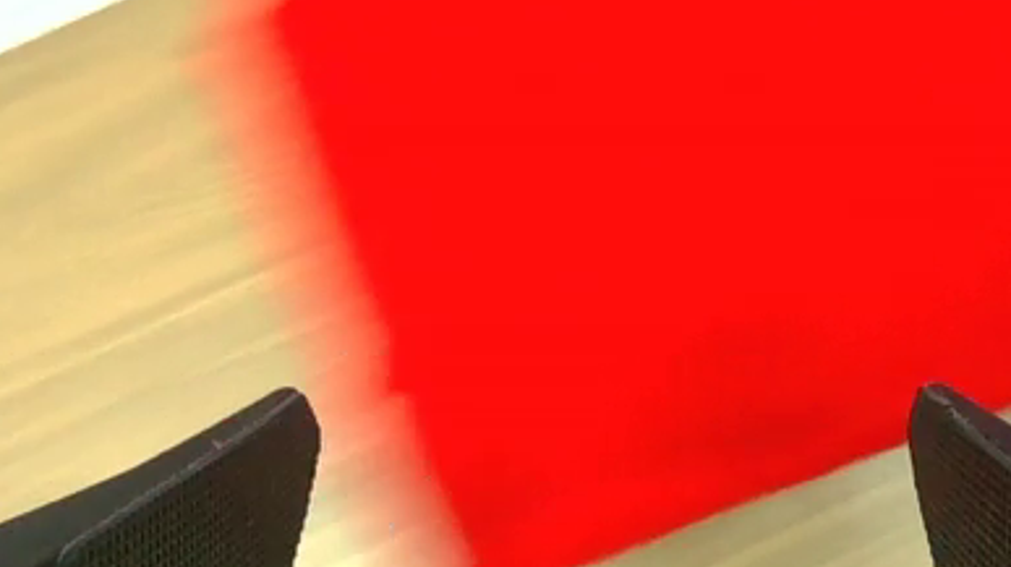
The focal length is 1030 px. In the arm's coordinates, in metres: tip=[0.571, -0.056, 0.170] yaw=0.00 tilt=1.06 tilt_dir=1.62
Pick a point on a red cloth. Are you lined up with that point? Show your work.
Red cloth: at (740, 95)
Spot straight below the gripper: (676, 442)
Error right in the picture ≈ 0.021 m
Error up in the picture ≈ 0.102 m
Picture right, in the arm's axes = (cos(yaw), sin(yaw)) = (cos(0.00), sin(0.00)) = (1.000, 0.000)
Picture up, in the arm's axes = (-sin(yaw), cos(yaw)) = (0.000, 1.000)
Move = error right × picture right + error up × picture up = 0.021 × (1.000, 0.000) + 0.102 × (0.000, 1.000) = (0.021, 0.102) m
Target = tip + move = (0.571, -0.056) + (0.021, 0.102) = (0.592, 0.046) m
Length of the move = √(0.021² + 0.102²) = 0.104 m
Lined up (within 0.02 m)? 0.104 ≥ 0.02, so no
